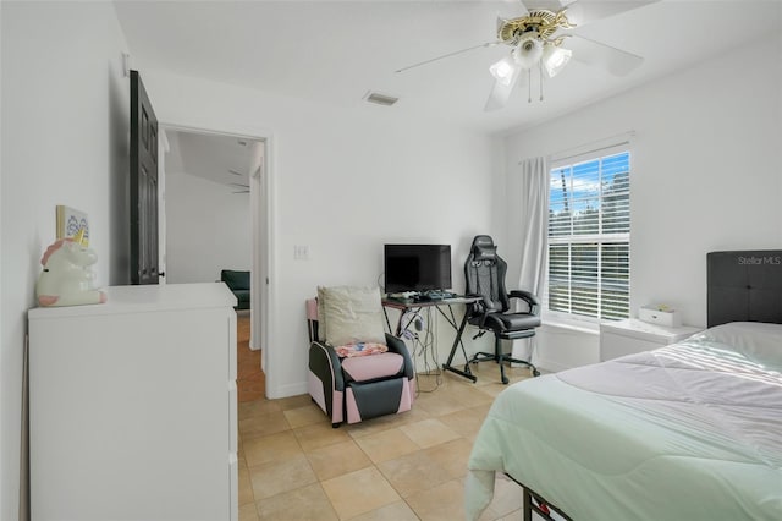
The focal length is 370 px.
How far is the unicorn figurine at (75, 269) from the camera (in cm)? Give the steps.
Edges: (80, 231), (80, 305)
Real span ~ 20.9 cm
Span in pixels = 305 - 231 = 74 px
Depth = focal length * real span / span in pixels = 370 * 20.9 / 74 = 104.5 cm
